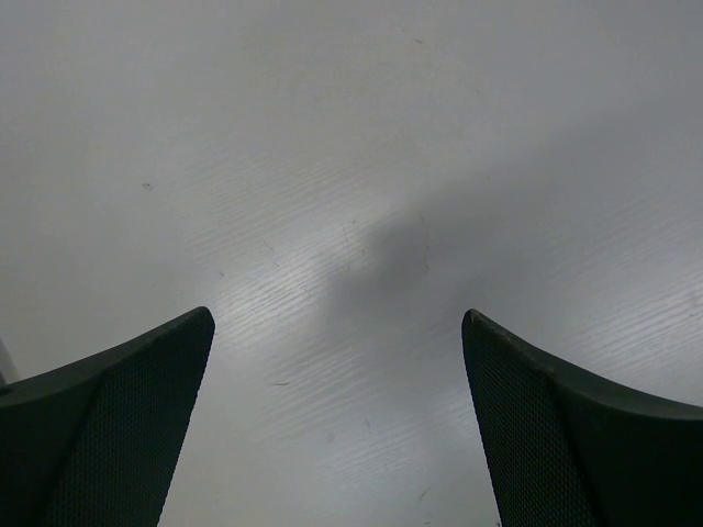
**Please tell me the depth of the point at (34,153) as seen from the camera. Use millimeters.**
313 millimeters

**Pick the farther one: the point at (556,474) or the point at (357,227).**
the point at (357,227)

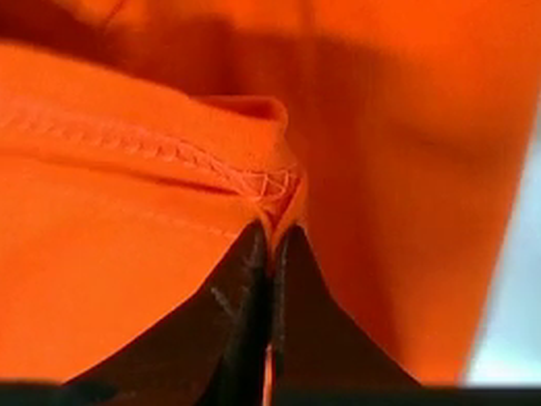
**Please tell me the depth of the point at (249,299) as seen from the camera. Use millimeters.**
107 millimeters

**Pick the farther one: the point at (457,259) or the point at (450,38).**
the point at (457,259)

